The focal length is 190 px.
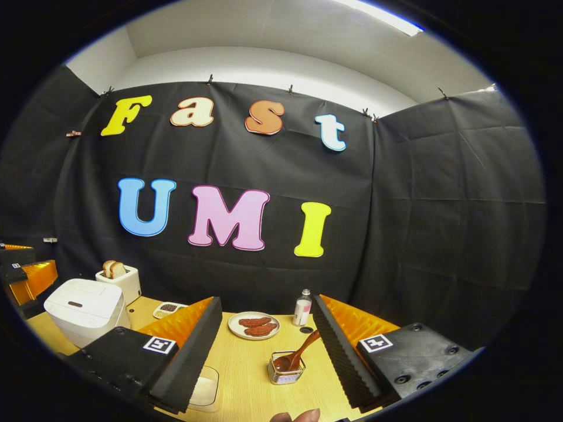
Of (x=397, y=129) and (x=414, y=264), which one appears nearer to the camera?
(x=414, y=264)

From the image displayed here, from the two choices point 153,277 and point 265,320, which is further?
point 153,277

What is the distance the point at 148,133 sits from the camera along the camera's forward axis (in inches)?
28.83

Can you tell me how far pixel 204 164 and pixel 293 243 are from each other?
0.618 m

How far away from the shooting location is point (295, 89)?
3.614ft

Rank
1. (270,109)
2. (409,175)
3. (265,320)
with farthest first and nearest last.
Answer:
(270,109) → (409,175) → (265,320)

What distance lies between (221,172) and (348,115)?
0.986 meters

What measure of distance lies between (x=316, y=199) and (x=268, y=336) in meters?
0.754

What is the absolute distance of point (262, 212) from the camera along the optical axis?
2.873 feet

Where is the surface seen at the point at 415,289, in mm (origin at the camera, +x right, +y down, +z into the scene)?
(646, 409, 641)

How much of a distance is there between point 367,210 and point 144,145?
131.9 cm

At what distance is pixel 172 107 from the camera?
785 millimetres

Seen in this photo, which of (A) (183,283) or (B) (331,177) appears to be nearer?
(A) (183,283)

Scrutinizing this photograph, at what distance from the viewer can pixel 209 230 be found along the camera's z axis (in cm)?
81.3

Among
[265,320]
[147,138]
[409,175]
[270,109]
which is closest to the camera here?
[265,320]

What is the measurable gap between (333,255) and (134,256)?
105.5 cm

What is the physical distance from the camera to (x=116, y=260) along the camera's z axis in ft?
2.131

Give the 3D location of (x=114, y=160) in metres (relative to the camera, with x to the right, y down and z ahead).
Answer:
(-0.865, -0.310, 0.647)

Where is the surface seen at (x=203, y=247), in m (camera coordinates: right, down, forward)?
(-0.356, 0.192, 0.798)

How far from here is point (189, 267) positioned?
0.776 meters

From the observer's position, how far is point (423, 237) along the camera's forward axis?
2.299 ft

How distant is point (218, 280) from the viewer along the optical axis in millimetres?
804

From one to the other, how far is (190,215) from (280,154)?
0.568 m
